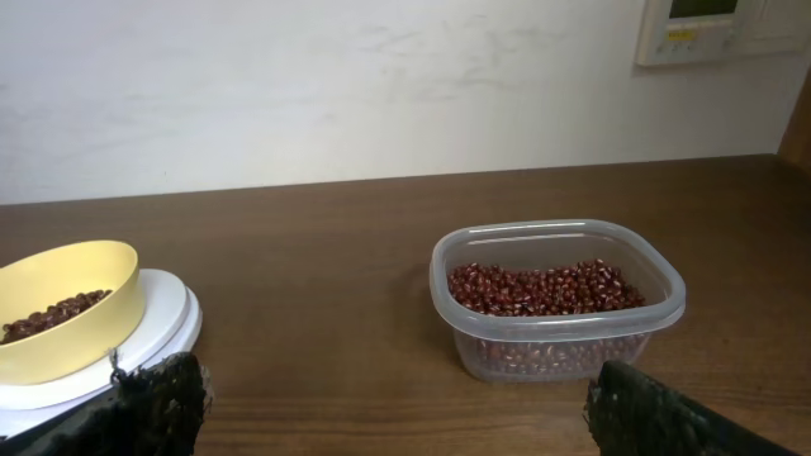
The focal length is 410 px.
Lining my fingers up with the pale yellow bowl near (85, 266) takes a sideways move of 26 centimeters left.
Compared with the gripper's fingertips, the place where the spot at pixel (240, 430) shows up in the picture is lower.
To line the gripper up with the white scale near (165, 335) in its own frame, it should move 18 centimeters left and 13 centimeters down.
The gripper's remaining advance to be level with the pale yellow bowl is 22 centimeters.
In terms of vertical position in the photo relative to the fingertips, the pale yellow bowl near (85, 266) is further up.
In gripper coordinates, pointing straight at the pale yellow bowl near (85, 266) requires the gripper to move down.
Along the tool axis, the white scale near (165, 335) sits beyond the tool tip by 17 centimeters.
